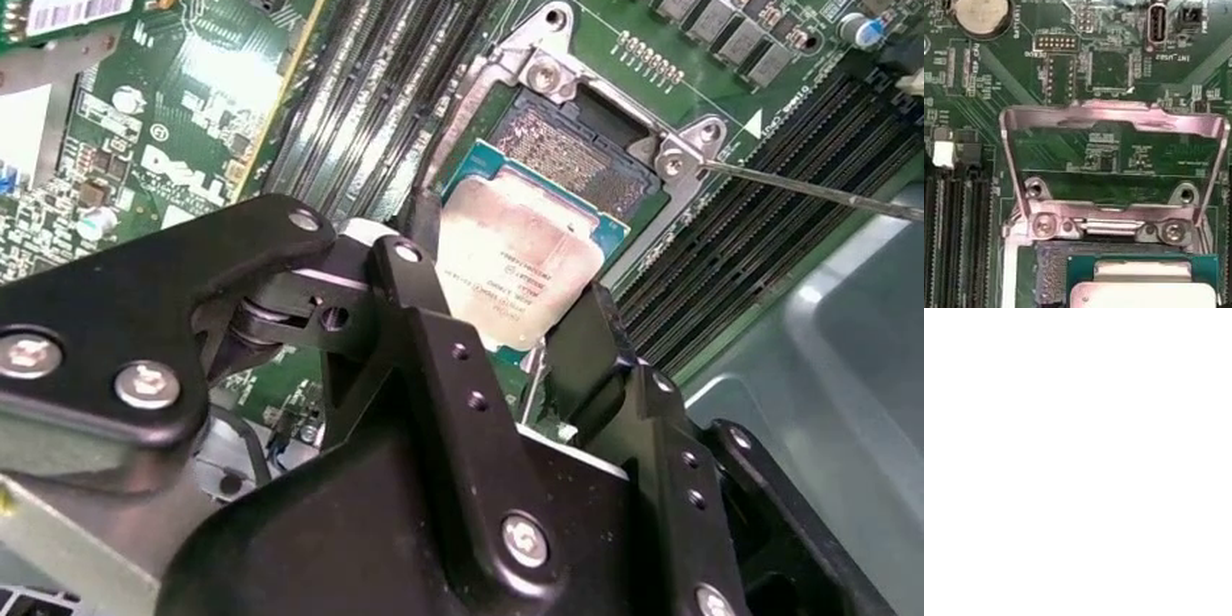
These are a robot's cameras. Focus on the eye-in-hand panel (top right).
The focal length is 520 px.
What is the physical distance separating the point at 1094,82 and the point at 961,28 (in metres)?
0.055

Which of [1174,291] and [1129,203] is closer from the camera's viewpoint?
[1174,291]

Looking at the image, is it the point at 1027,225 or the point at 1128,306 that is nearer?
the point at 1128,306

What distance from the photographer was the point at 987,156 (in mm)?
199

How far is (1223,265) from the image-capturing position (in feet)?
0.634

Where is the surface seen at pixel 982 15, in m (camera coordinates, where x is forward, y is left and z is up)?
(0.193, 0.035, 0.052)

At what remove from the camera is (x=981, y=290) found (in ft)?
0.653

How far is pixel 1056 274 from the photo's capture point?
19.3 cm

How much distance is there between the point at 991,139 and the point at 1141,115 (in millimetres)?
57

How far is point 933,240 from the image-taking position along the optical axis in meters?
0.199

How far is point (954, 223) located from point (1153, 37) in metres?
0.100

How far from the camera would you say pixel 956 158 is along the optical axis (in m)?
0.188

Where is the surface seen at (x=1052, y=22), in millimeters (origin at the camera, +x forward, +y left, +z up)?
(197, 10, 50)

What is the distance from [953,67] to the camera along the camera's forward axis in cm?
20.0

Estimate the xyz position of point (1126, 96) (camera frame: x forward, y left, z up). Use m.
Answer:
(0.196, -0.018, 0.022)

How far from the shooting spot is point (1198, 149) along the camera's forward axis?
0.194 m

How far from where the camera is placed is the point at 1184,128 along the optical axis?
7.63 inches

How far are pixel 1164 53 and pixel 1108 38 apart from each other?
0.86 inches

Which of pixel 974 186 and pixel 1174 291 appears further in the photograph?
pixel 974 186

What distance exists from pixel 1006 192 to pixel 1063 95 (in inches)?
1.66
